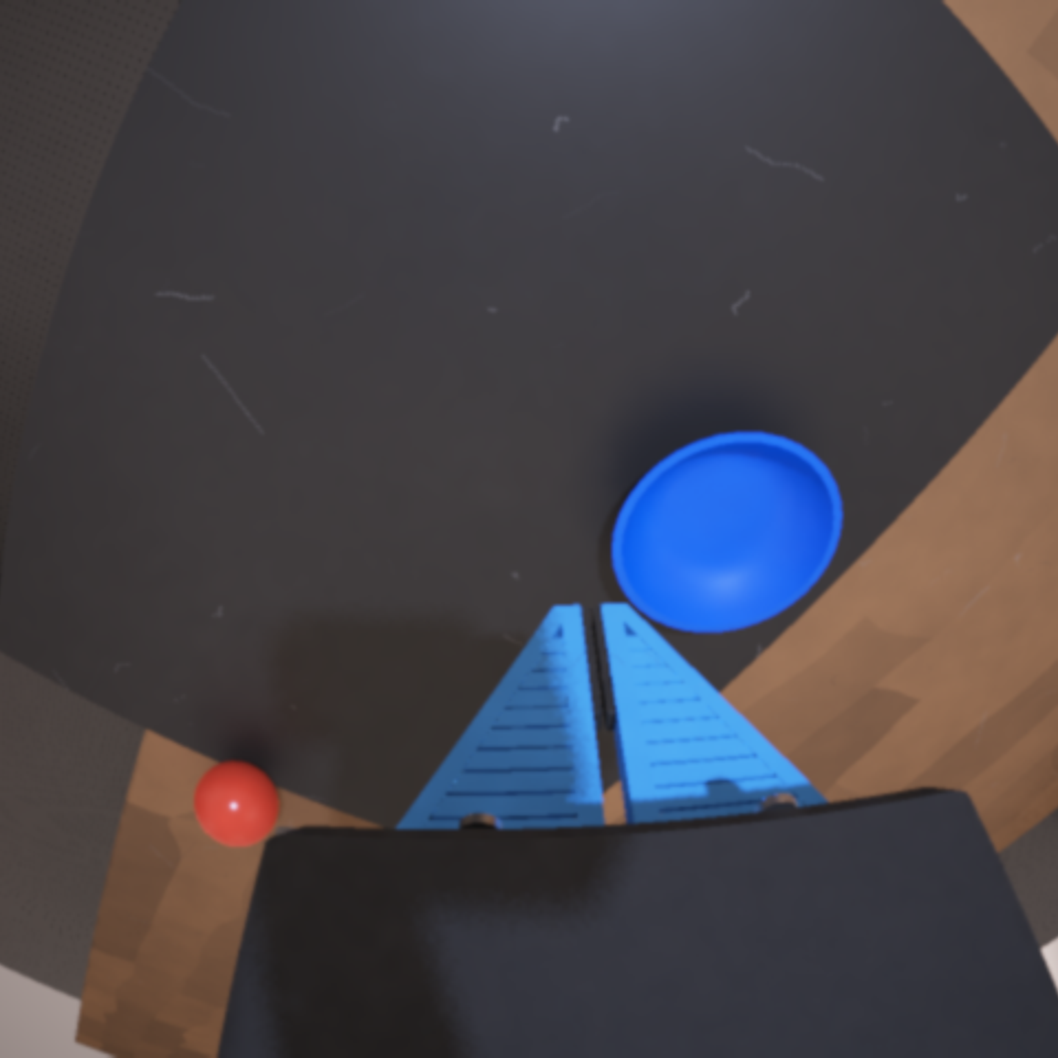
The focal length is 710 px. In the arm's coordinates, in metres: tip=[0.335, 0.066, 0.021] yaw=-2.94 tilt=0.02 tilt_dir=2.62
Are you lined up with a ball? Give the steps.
Ball: at (236, 803)
Going straight down, the gripper lands at: (554, 384)
Error right in the picture ≈ -0.149 m
Error up in the picture ≈ -0.179 m
Picture right, in the arm's axes = (cos(yaw), sin(yaw)) = (cos(-2.94), sin(-2.94)) = (-0.980, -0.200)
Picture up, in the arm's axes = (-sin(yaw), cos(yaw)) = (0.200, -0.980)
Move = error right × picture right + error up × picture up = -0.149 × (-0.980, -0.200) + (-0.179) × (0.200, -0.980) = (0.110, 0.205) m
New position = tip + move = (0.335, 0.066) + (0.110, 0.205) = (0.445, 0.271) m
Distance to move = √(0.110² + 0.205²) = 0.233 m
Lined up (within 0.02 m)? 0.233 ≥ 0.02, so no
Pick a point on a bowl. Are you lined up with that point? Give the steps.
Bowl: at (726, 532)
Going straight down, the gripper lands at: (554, 384)
Error right in the picture ≈ 0.062 m
Error up in the picture ≈ -0.057 m
Picture right, in the arm's axes = (cos(yaw), sin(yaw)) = (cos(-2.94), sin(-2.94)) = (-0.980, -0.200)
Picture up, in the arm's axes = (-sin(yaw), cos(yaw)) = (0.200, -0.980)
Move = error right × picture right + error up × picture up = 0.062 × (-0.980, -0.200) + (-0.057) × (0.200, -0.980) = (-0.072, 0.043) m
New position = tip + move = (0.335, 0.066) + (-0.072, 0.043) = (0.263, 0.109) m
Distance to move = √((-0.072)² + 0.043²) = 0.084 m
Lined up (within 0.02 m)? 0.084 ≥ 0.02, so no
